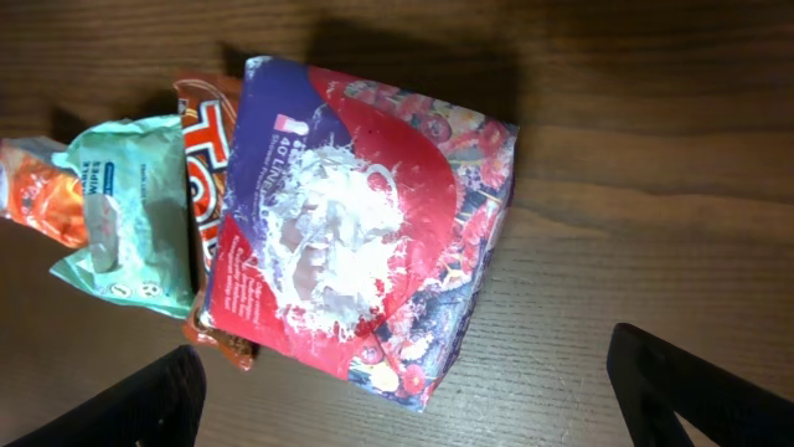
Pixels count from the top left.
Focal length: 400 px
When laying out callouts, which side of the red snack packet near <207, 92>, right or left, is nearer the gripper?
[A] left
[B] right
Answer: [B] right
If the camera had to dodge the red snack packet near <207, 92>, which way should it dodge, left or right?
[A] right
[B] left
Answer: [A] right
